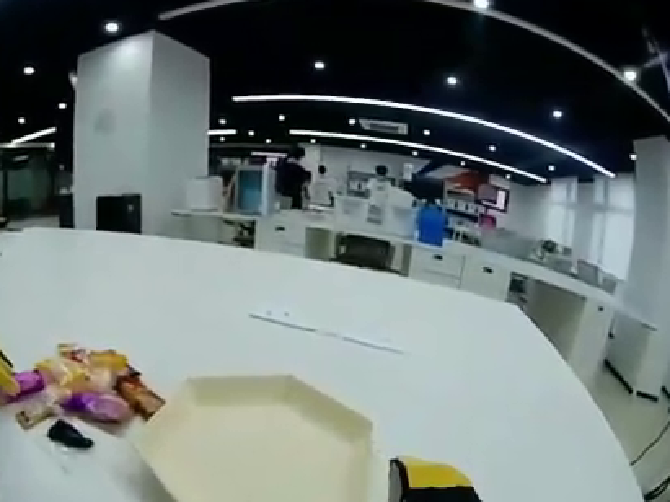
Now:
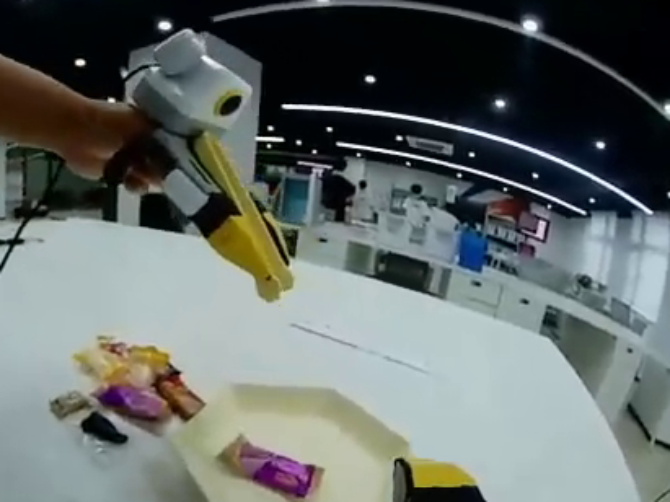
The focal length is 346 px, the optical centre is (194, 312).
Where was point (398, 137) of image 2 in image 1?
[351, 121]
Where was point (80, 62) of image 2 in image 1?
[29, 70]
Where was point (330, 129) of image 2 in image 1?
[282, 118]
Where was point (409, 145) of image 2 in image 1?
[363, 128]
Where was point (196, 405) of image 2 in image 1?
[156, 403]
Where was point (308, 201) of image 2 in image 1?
[263, 190]
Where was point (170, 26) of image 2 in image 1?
[117, 28]
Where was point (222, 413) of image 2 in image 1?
[182, 408]
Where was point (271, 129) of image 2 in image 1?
[223, 122]
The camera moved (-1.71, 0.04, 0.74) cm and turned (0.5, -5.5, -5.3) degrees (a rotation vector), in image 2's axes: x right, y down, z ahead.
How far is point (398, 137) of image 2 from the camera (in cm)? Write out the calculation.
Match in image 1: (351, 121)
Lens distortion: too large to triangulate
Depth by eye: about 478.4 cm
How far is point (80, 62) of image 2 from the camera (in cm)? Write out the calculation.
Match in image 1: (29, 70)
Lens distortion: too large to triangulate
Depth by eye: about 345.8 cm
